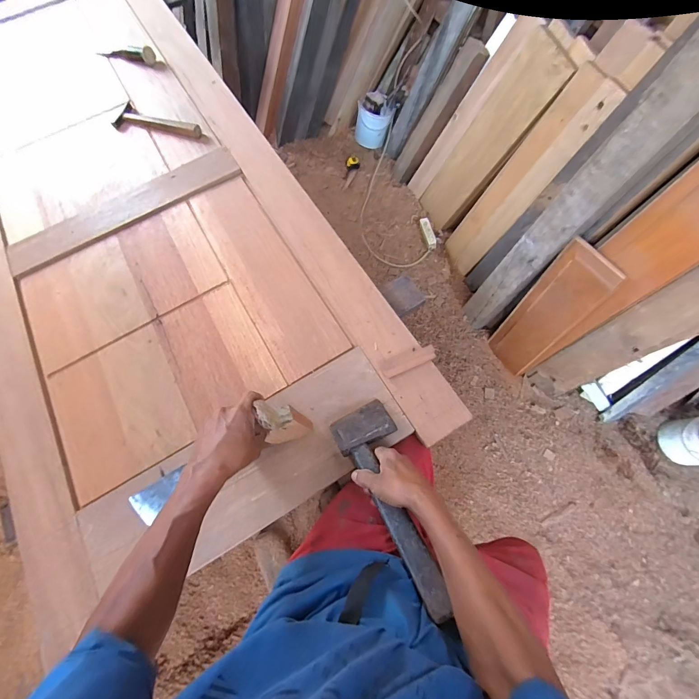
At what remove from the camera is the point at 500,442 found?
4.452 ft

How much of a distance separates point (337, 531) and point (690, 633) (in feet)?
5.01

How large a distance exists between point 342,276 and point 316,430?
0.35 meters

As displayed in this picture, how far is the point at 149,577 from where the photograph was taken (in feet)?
1.23

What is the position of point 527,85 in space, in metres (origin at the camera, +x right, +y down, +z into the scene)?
(0.591, -0.877, 1.141)

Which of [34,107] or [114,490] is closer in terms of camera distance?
[114,490]

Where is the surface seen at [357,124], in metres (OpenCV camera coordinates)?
(0.041, -1.175, 1.795)

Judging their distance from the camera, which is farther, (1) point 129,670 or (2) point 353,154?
(2) point 353,154

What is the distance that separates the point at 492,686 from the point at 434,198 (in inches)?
65.92

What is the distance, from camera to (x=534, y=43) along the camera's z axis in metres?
1.08

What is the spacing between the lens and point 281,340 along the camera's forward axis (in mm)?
741

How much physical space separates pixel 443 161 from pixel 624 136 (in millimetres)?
850

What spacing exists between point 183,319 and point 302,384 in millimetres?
320

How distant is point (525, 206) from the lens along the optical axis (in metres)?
1.27

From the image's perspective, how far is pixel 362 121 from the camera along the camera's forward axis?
1.77 m

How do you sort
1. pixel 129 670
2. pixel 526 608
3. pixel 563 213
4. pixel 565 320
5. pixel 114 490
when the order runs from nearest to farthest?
pixel 129 670 < pixel 526 608 < pixel 114 490 < pixel 563 213 < pixel 565 320

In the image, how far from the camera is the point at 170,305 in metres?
0.79

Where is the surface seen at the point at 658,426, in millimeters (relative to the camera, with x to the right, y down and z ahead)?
(1222, 306, 1359)

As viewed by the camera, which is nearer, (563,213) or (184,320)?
(184,320)

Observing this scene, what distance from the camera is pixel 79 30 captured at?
4.027ft

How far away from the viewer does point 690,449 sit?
1.26 meters

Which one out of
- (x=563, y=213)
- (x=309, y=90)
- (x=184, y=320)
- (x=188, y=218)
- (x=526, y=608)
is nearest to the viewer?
(x=526, y=608)

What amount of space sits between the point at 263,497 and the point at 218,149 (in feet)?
2.99
